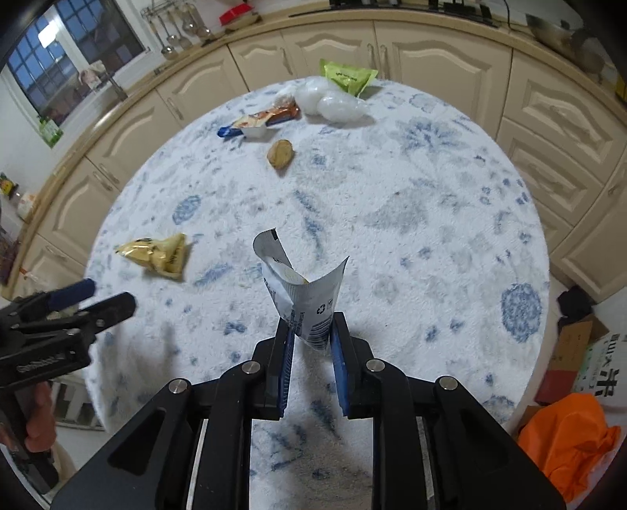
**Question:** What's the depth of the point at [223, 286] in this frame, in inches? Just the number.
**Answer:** 6.7

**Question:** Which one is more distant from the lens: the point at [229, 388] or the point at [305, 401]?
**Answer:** point at [305, 401]

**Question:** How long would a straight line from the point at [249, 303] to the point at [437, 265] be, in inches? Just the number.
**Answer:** 5.0

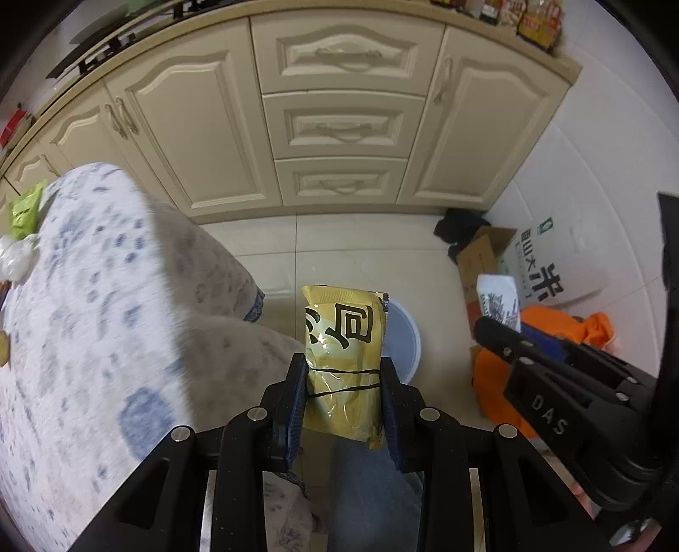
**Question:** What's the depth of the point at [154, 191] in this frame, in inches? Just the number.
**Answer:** 27.6

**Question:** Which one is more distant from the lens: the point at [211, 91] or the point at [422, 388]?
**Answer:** point at [422, 388]

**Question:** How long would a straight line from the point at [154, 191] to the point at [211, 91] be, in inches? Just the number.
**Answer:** 18.0

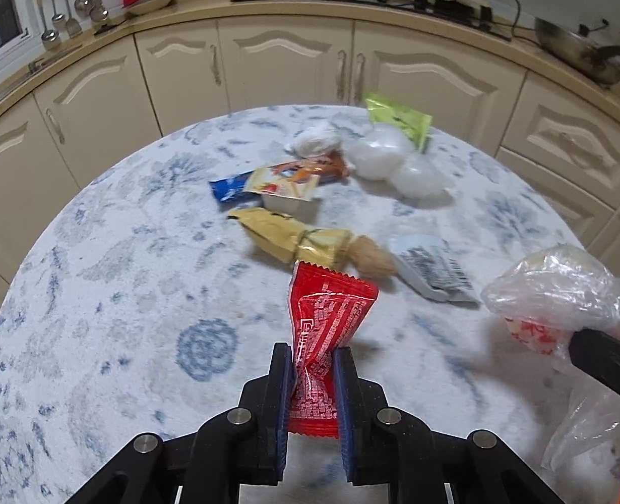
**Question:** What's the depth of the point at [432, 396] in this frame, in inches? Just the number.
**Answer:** 6.1

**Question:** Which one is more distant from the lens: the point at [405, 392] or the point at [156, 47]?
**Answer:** point at [156, 47]

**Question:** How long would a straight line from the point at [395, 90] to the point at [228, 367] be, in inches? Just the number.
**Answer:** 28.9

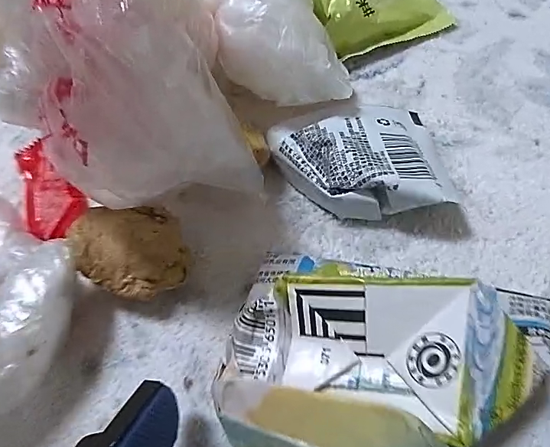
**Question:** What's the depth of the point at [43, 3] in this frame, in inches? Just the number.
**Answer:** 3.3

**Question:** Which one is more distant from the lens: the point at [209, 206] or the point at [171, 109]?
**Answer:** point at [209, 206]

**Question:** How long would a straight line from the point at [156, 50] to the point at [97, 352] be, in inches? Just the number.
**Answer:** 3.8

